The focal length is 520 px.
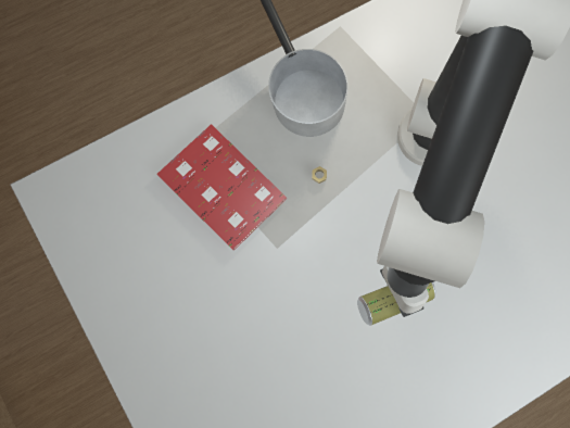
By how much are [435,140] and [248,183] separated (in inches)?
22.85

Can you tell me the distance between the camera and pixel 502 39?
585 mm

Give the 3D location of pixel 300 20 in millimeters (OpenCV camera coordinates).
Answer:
(68, -829, 2226)

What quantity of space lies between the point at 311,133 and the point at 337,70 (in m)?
0.150

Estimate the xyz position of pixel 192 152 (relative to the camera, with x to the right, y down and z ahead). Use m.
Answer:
(-0.201, -0.136, 1.182)

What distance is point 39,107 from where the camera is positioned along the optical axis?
223.5 cm

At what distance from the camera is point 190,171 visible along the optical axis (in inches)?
46.27

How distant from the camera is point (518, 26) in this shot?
576mm

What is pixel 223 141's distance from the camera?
1.182 m

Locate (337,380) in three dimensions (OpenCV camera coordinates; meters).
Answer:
(0.111, 0.353, 1.093)

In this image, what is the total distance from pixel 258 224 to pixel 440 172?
1.899 ft

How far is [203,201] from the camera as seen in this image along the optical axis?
116.2cm

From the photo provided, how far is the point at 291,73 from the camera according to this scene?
1208mm

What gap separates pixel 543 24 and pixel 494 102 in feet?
0.333

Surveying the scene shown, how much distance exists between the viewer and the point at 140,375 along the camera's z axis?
112.6 centimetres

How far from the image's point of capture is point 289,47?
1.125 m
